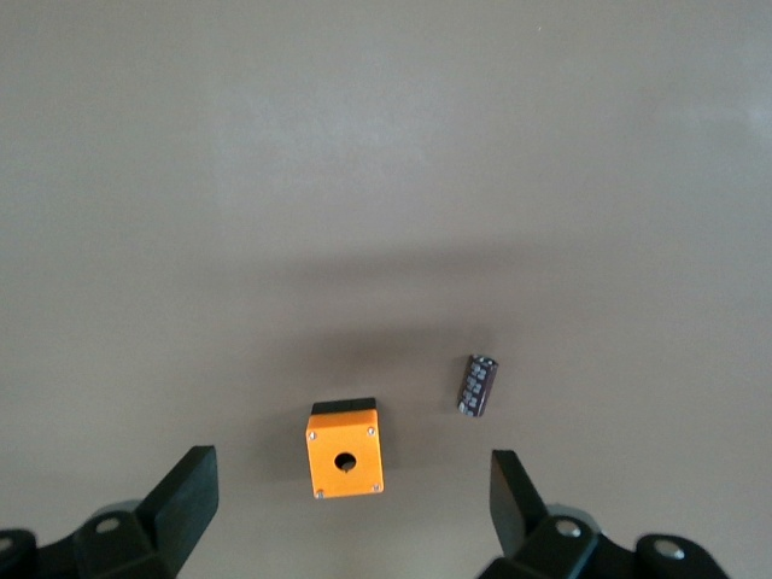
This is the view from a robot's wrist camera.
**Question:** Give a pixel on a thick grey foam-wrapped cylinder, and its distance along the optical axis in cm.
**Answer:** I can't answer that: there isn't a thick grey foam-wrapped cylinder in the photo.

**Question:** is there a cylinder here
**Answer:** Yes

